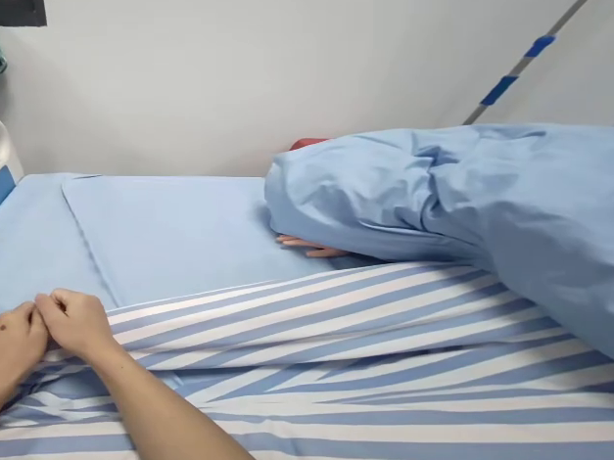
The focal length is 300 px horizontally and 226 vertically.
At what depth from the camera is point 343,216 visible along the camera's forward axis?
0.61m

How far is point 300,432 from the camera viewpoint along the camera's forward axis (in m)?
0.32

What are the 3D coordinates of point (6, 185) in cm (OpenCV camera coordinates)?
(-71.7, -16.0, 54.4)

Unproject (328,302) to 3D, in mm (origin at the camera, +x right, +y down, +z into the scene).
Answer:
(23, 127, 475)

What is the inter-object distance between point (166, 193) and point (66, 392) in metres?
0.61

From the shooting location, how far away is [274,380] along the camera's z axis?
42.5cm

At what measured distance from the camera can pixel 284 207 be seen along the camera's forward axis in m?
0.68

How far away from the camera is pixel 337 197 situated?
59.8 cm

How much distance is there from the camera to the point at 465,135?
0.67 metres

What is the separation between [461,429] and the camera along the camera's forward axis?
38.9 centimetres

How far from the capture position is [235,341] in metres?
0.40

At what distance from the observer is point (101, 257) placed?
0.48 m

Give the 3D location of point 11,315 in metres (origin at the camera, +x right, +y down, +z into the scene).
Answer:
(-0.295, 0.129, 0.231)
